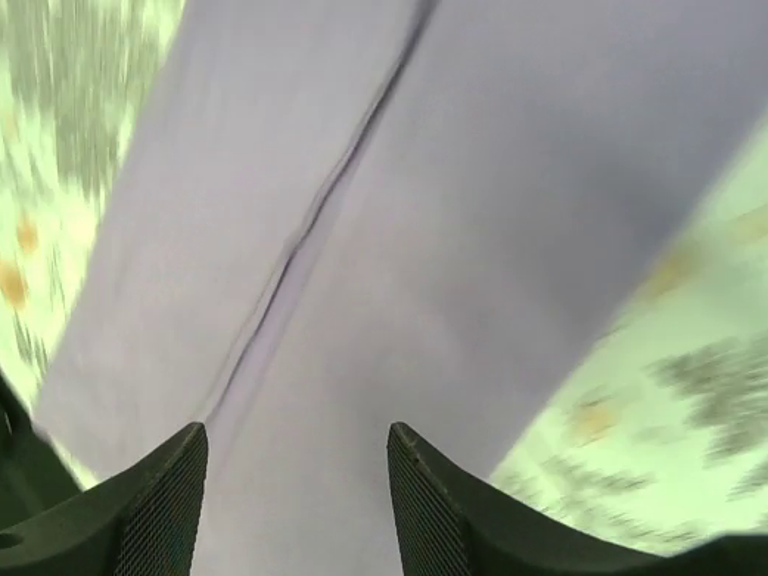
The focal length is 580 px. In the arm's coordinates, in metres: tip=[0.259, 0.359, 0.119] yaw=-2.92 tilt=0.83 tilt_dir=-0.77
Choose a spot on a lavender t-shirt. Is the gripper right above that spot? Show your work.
Lavender t-shirt: pixel (448, 251)
Spot straight below the gripper: (429, 362)
Offset right in the image ≈ 0.007 m
Offset up in the image ≈ 0.045 m
Image right, in the arm's axes = (cos(yaw), sin(yaw)) = (cos(-2.92), sin(-2.92)) = (-0.976, -0.220)
Image up, in the arm's axes = (-sin(yaw), cos(yaw)) = (0.220, -0.976)
Move = offset right × image right + offset up × image up = 0.007 × (-0.976, -0.220) + 0.045 × (0.220, -0.976) = (0.003, -0.045) m
Goal = tip + move = (0.259, 0.359) + (0.003, -0.045) = (0.262, 0.314) m
Length of the move = √(0.003² + (-0.045)²) = 0.045 m
Lined up (within 0.02 m)? 0.045 ≥ 0.02, so no
